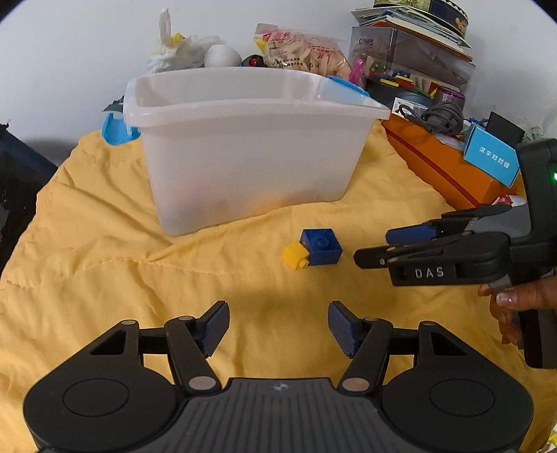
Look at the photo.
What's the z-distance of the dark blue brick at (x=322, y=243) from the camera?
It's 23.5 centimetres away.
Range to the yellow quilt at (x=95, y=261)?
Roughly 19.2 centimetres from the viewpoint.
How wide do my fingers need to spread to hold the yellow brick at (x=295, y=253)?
About 2.5 centimetres, judging by the image.
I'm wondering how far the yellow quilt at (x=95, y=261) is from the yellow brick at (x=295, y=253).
~18.1 centimetres
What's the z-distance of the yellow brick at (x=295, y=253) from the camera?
Maybe 22.2 centimetres.
